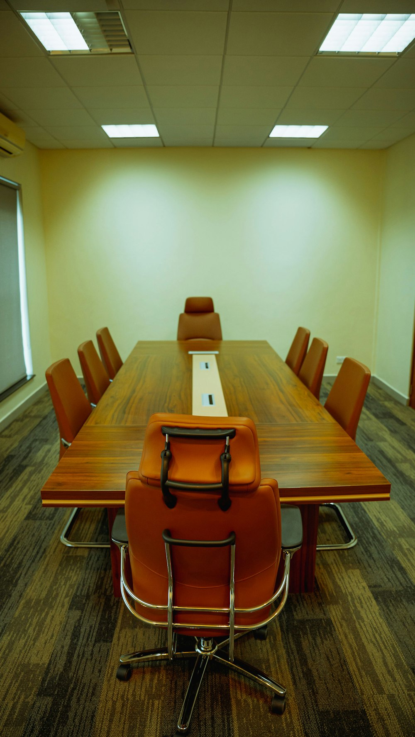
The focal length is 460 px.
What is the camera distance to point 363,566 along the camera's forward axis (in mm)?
2473

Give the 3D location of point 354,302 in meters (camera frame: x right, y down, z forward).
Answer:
(1.91, -0.85, 5.98)

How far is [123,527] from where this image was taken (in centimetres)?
166

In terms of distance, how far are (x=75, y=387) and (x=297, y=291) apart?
384 cm

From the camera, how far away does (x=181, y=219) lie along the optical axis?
5.71 m

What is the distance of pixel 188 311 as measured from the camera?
16.8 ft

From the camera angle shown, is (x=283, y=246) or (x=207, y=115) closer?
(x=207, y=115)

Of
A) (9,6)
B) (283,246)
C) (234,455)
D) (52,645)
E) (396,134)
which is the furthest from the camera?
(283,246)

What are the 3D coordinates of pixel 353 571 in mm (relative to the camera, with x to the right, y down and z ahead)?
(768, 1071, 2432)

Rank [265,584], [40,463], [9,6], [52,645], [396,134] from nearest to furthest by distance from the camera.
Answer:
[265,584] → [52,645] → [9,6] → [40,463] → [396,134]

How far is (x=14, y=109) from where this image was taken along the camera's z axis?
4051 millimetres

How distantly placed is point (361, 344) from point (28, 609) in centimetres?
507

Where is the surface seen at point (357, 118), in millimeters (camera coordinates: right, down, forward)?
(1420, -2359, 4359)

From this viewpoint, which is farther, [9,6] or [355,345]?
[355,345]

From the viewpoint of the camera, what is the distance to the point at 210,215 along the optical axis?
18.8 feet

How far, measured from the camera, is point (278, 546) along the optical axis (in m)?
1.41

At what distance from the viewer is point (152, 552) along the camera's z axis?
4.64ft

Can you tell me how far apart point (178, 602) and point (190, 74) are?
3370 mm

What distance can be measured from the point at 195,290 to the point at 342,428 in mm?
3851

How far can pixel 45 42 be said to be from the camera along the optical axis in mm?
2865

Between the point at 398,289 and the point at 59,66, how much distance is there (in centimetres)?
406

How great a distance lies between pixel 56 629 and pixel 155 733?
2.23 ft

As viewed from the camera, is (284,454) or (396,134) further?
(396,134)
